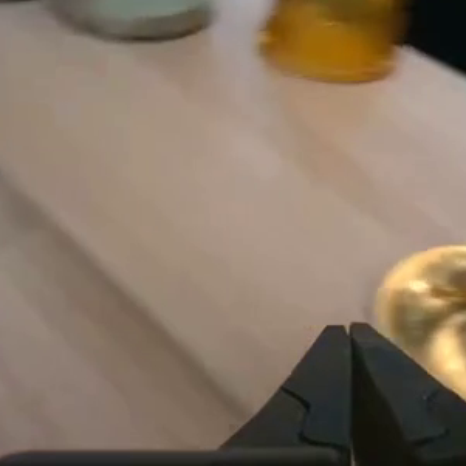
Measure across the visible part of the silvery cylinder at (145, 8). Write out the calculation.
True size ≈ 7.0 cm
Endpoints: (56, 8), (209, 8)
Apparent size = 209 - 56 = 153 px
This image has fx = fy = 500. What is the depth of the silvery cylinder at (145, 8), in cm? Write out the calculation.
Distance = focal length * true size / apparent size = 500 * 7.0 / 153 = 22.9 cm
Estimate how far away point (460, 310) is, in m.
0.14
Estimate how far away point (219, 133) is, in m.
0.19
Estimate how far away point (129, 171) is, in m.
0.17
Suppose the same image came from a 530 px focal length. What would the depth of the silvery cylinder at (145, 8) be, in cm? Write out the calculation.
Distance = focal length * true size / apparent size = 530 * 7.0 / 153 = 24.2 cm
